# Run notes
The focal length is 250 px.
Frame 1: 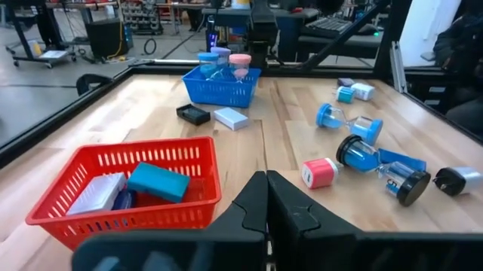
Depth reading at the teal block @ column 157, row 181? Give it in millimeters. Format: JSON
{"value_mm": 271}
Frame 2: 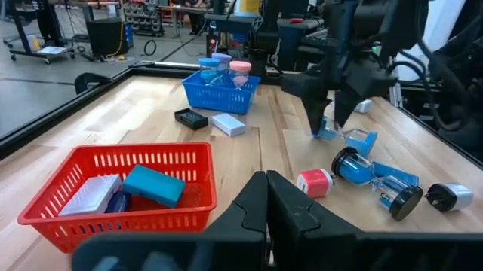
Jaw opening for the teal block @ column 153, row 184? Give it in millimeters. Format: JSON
{"value_mm": 34}
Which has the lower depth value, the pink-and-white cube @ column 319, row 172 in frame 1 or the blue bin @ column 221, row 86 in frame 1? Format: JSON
{"value": "pink-and-white cube"}
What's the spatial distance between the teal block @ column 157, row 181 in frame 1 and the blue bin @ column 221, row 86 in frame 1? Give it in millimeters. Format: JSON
{"value_mm": 280}
